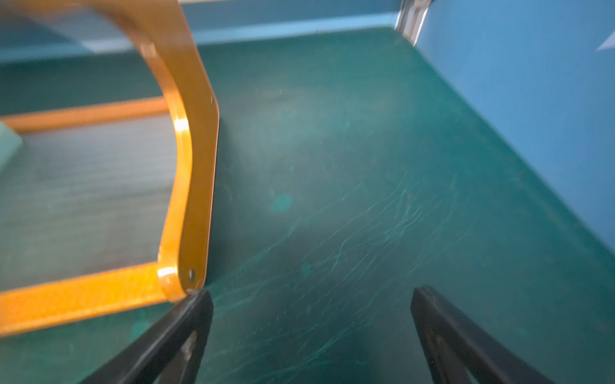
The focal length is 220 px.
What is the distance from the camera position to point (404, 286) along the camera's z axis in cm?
15.2

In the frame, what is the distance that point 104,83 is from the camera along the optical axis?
0.292 m

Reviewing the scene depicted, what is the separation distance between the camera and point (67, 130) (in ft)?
0.749

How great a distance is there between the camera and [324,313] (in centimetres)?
14.1

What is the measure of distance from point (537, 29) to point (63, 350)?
0.482 meters

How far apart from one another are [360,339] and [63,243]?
21.7cm

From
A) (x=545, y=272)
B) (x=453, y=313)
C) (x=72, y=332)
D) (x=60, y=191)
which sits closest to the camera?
(x=453, y=313)

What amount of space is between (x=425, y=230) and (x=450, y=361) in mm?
109

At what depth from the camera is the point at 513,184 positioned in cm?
20.4

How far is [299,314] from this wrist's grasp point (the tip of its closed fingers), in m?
0.054

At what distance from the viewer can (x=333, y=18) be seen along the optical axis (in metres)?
0.395

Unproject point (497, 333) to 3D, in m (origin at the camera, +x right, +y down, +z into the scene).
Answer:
(0.122, 0.087, 0.137)

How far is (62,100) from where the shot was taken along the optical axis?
0.266m

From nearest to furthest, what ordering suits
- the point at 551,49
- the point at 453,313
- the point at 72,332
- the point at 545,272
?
the point at 453,313, the point at 72,332, the point at 545,272, the point at 551,49

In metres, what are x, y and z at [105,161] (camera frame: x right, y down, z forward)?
(-0.188, -0.022, 0.202)

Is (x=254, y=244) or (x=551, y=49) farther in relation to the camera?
(x=551, y=49)

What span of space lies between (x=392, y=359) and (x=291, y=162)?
16.1 cm

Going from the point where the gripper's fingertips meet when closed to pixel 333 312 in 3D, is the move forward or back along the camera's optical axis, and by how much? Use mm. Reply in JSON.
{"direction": "forward", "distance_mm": 47}

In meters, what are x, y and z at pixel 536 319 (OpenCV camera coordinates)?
(0.152, 0.082, 0.141)

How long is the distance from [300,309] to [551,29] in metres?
0.355

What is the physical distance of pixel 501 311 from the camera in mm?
144

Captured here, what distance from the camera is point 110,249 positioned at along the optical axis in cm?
15.5

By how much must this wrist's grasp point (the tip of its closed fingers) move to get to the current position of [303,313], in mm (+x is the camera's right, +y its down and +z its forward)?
(-6, 26, 46)

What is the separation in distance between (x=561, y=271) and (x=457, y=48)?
12.54 inches

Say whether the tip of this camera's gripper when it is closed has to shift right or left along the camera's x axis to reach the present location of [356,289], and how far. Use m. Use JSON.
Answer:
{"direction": "right", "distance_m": 0.030}

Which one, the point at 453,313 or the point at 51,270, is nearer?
the point at 453,313
